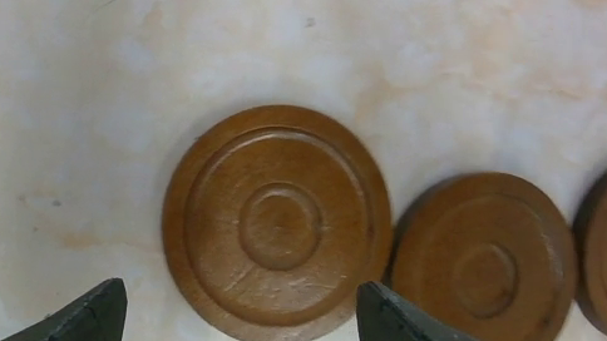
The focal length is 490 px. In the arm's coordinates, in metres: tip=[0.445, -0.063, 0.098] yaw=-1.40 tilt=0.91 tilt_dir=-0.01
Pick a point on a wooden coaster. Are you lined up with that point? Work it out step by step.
Wooden coaster: at (277, 211)
Where the gripper would land if lowered straight down: (209, 277)
Offset right in the picture: about 0.033 m
Offset up in the picture: about 0.030 m
Picture right, in the arm's axes = (cos(yaw), sin(yaw)) = (cos(-1.40), sin(-1.40)) = (0.170, -0.985)
Picture up, in the arm's axes = (-sin(yaw), cos(yaw)) = (0.985, 0.170)
Move = offset right * picture right + offset up * picture up = 0.033 * (0.170, -0.985) + 0.030 * (0.985, 0.170) = (0.035, -0.027) m
Target = tip + move = (0.445, -0.063) + (0.035, -0.027) = (0.480, -0.090) m
Length of the move = sqrt(0.035^2 + (-0.027)^2) = 0.044 m
Lined up (within 0.02 m)? 0.044 >= 0.02, so no
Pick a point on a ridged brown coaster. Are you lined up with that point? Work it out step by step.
Ridged brown coaster: at (603, 223)
Where the gripper would land if lowered straight down: (209, 277)
Offset right in the picture: about 0.215 m
Offset up in the picture: about 0.024 m
Picture right, in the arm's axes = (cos(yaw), sin(yaw)) = (cos(-1.40), sin(-1.40)) = (0.170, -0.985)
Picture up, in the arm's axes = (-sin(yaw), cos(yaw)) = (0.985, 0.170)
Move = offset right * picture right + offset up * picture up = 0.215 * (0.170, -0.985) + 0.024 * (0.985, 0.170) = (0.060, -0.208) m
Target = tip + move = (0.445, -0.063) + (0.060, -0.208) = (0.505, -0.271) m
Length of the move = sqrt(0.060^2 + (-0.208)^2) = 0.216 m
Lined up (within 0.02 m)? 0.216 >= 0.02, so no
